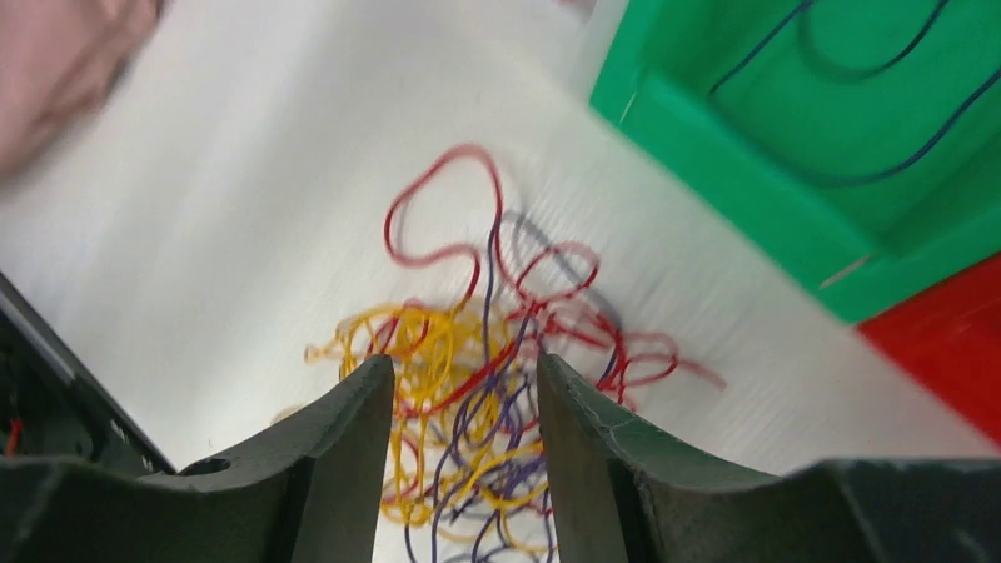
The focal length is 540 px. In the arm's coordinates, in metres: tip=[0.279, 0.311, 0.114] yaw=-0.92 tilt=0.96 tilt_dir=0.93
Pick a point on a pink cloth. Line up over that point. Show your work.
Pink cloth: pixel (34, 53)
Going straight down, the gripper lands at: (547, 344)
Gap right in the image ≈ -0.293 m
Gap up in the image ≈ 0.165 m
Image right, in the arm's axes = (cos(yaw), sin(yaw)) = (cos(-0.92), sin(-0.92)) = (0.606, -0.796)
Image up, in the arm's axes = (-sin(yaw), cos(yaw)) = (0.796, 0.606)
Move = gap right × image right + gap up × image up = -0.293 × (0.606, -0.796) + 0.165 × (0.796, 0.606) = (-0.046, 0.333) m
New position = tip + move = (0.279, 0.311) + (-0.046, 0.333) = (0.233, 0.644) m
Length of the move = √((-0.046)² + 0.333²) = 0.336 m
Lined up already (within 0.02 m)? 0.336 ≥ 0.02, so no
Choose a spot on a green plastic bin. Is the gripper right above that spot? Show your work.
Green plastic bin: pixel (811, 121)
Going straight down, the gripper lands at: (547, 344)
Gap right in the image ≈ 0.104 m
Gap up in the image ≈ 0.087 m
Image right, in the arm's axes = (cos(yaw), sin(yaw)) = (cos(-0.92), sin(-0.92)) = (0.606, -0.796)
Image up, in the arm's axes = (-sin(yaw), cos(yaw)) = (0.796, 0.606)
Move = gap right × image right + gap up × image up = 0.104 × (0.606, -0.796) + 0.087 × (0.796, 0.606) = (0.132, -0.030) m
New position = tip + move = (0.279, 0.311) + (0.132, -0.030) = (0.411, 0.281) m
Length of the move = √(0.132² + (-0.030)²) = 0.135 m
Lined up (within 0.02 m)? 0.135 ≥ 0.02, so no
